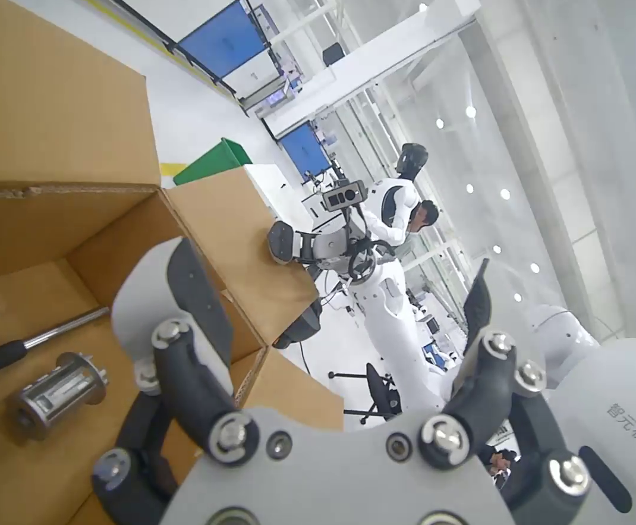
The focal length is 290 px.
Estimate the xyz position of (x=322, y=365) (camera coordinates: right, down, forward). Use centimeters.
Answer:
(4.7, 97.3, 273.4)

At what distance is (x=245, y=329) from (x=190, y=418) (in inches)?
11.87

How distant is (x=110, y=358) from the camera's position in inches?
13.51

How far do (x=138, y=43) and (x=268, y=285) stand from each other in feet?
10.52

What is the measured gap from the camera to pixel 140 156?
29.9cm

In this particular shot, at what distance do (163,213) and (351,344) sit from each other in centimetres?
367.9

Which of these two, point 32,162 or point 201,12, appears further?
point 201,12

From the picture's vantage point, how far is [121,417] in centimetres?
32.0

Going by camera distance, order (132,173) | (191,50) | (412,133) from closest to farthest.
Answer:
(132,173) < (191,50) < (412,133)

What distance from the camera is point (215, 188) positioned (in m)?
0.40

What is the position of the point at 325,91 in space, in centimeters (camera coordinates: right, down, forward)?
(12.3, -301.3, 480.6)

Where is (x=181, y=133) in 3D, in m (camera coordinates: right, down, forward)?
(-1.172, -1.105, 2.410)

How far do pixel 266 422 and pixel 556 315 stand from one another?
1.841 ft

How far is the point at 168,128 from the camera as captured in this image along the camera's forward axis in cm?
223.9

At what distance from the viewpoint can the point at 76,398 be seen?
0.835 feet

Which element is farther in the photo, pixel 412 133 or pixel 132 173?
pixel 412 133

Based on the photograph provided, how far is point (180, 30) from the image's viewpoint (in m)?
2.76

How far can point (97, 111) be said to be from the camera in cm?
24.6

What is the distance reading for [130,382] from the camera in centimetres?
34.9

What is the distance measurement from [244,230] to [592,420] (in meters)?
0.48

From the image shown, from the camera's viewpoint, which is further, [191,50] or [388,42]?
[388,42]

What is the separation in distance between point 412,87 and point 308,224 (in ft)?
17.02

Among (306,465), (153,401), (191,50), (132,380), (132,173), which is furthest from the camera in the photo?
(191,50)
